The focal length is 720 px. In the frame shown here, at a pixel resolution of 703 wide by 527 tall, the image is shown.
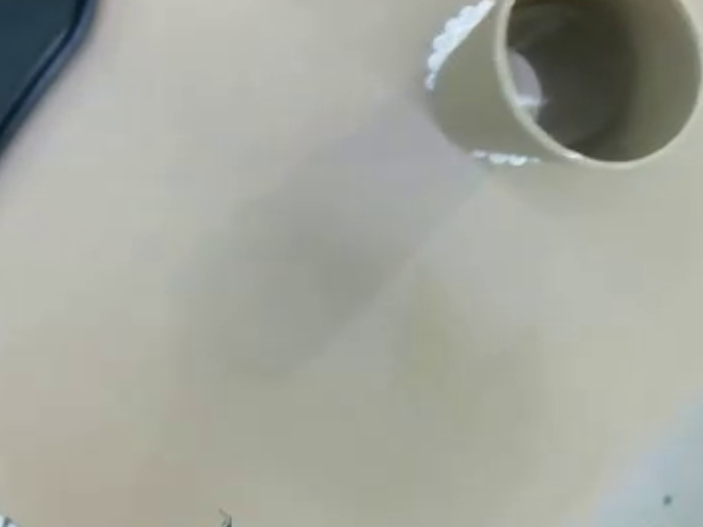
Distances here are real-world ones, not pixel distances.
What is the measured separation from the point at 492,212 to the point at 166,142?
0.189 m

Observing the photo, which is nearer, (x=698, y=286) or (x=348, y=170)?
(x=348, y=170)

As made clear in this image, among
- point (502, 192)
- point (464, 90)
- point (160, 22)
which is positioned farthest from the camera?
point (502, 192)

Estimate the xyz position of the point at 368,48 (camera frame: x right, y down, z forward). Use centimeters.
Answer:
(0.8, -12.1, 39.6)

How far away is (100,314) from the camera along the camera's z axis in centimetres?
39.8

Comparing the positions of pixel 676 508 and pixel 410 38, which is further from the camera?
pixel 676 508

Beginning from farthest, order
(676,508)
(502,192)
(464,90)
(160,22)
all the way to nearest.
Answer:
(676,508) > (502,192) > (160,22) > (464,90)

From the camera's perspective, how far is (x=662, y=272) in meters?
0.430

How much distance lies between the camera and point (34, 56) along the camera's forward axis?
1.223ft

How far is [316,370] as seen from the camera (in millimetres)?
415

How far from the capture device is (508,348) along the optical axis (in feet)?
1.394

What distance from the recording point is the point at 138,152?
39.0cm

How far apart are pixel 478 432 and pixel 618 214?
159 mm

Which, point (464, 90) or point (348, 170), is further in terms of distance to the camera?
point (348, 170)

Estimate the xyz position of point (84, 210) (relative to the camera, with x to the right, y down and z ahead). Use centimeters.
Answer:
(-15.0, -3.2, 39.0)

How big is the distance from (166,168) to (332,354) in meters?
0.141

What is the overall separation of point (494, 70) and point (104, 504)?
0.335 meters

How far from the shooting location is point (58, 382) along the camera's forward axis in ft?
1.310

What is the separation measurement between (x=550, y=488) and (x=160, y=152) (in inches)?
12.42

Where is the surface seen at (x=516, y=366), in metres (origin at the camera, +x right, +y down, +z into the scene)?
(0.099, 0.061, 0.427)

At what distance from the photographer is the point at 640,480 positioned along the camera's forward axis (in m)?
1.460

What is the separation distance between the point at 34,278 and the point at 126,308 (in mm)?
58

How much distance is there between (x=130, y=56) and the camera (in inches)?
15.07
